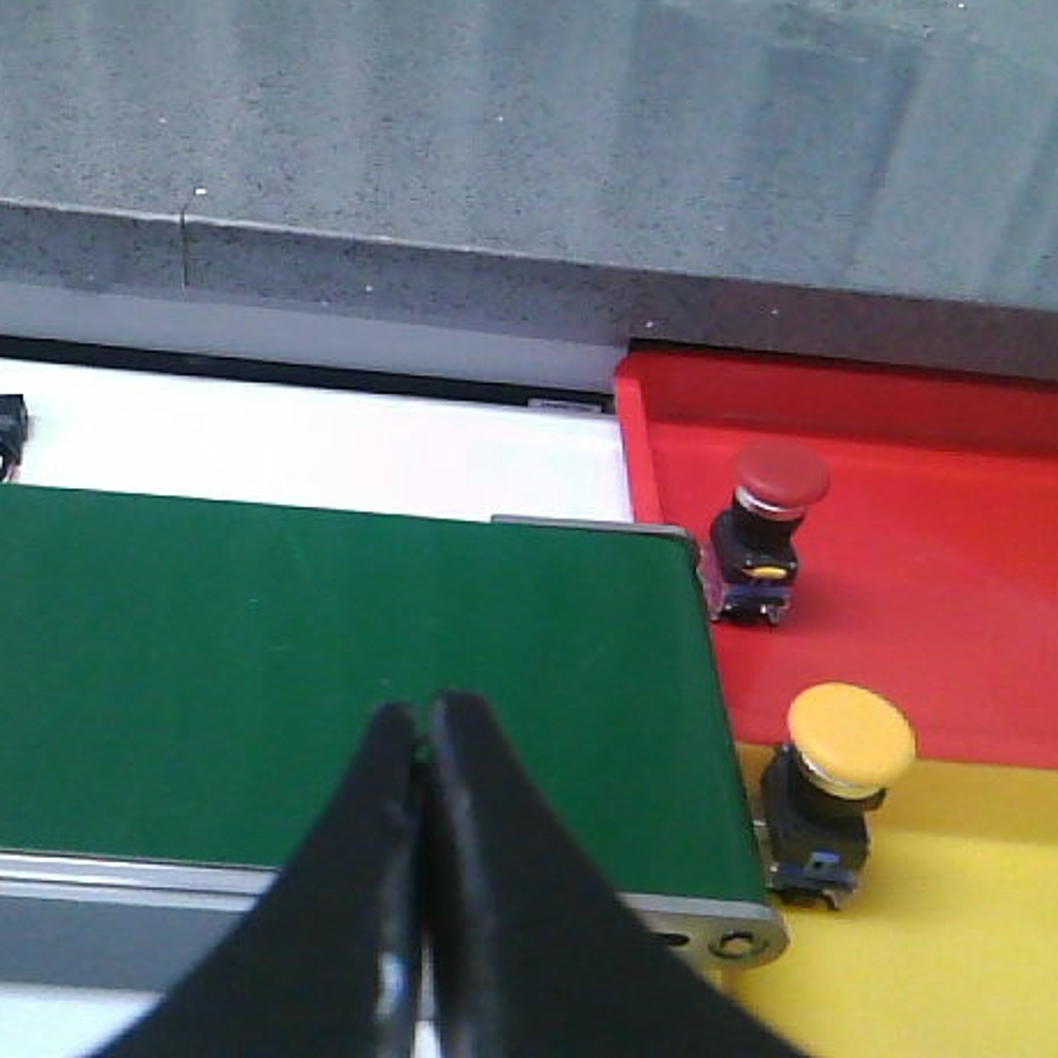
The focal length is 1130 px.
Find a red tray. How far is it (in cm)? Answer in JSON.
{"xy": [985, 545], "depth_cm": 53.8}
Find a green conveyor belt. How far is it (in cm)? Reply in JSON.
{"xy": [17, 667], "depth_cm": 35.4}
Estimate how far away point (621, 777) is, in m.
0.340
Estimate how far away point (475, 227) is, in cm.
55.3
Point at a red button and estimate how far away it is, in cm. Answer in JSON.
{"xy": [780, 471], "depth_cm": 44.9}
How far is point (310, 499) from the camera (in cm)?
53.4
